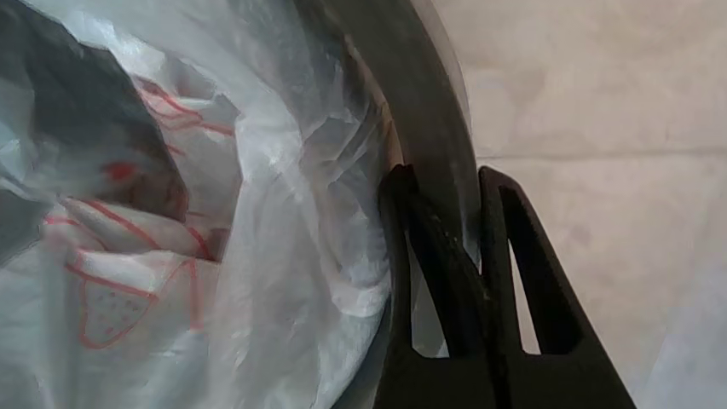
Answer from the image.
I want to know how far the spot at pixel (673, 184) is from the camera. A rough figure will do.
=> 0.43 meters.
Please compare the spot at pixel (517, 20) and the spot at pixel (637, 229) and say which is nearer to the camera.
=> The spot at pixel (517, 20).
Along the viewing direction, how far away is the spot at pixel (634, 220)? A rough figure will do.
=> 0.46 meters.
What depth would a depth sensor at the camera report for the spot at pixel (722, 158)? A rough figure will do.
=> 0.42 meters.
